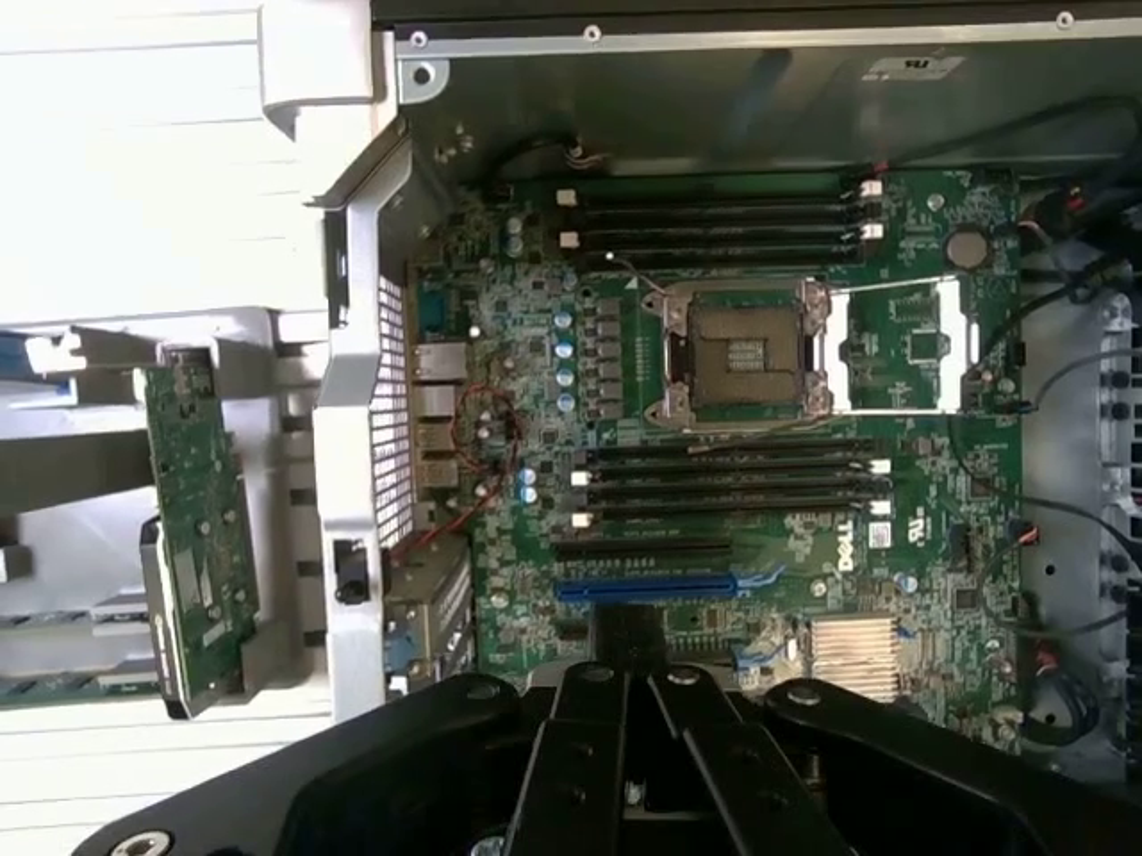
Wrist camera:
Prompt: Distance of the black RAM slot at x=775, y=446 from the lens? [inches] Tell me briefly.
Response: Close to 14 inches.

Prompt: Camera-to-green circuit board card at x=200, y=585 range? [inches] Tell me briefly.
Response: Looks like 13 inches.

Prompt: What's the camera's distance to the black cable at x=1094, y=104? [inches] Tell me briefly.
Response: 11 inches, roughly.

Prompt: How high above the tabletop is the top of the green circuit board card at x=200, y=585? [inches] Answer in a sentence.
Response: It reaches 3 inches.

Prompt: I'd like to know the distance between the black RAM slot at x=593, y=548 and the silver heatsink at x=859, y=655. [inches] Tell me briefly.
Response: Somewhere around 6 inches.

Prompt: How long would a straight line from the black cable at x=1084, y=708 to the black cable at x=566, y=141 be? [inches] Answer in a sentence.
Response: The distance is about 15 inches.

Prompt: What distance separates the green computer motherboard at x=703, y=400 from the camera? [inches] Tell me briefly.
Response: Depth: 14 inches.

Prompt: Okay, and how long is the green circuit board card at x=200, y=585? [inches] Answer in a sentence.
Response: I'd guess 6 inches.

